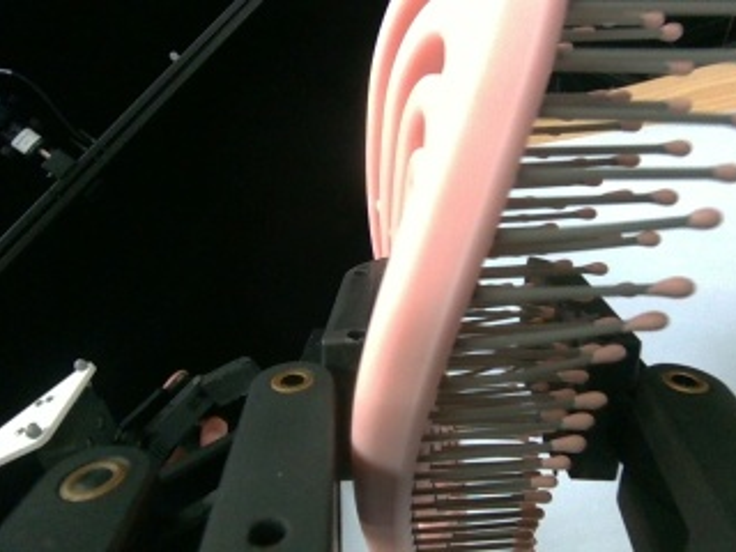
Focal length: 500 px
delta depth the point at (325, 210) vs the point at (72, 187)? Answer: It's 0.243 m deeper.
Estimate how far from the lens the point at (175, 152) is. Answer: Around 1.056 m.
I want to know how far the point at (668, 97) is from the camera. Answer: It's roughly 0.436 m from the lens.
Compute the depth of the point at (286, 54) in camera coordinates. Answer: Estimated at 1.132 m.
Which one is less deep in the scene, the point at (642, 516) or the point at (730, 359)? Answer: I'd say the point at (642, 516).
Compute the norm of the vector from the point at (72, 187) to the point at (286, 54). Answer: 0.520 m
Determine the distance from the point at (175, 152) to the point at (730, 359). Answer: Looks like 1.044 m.
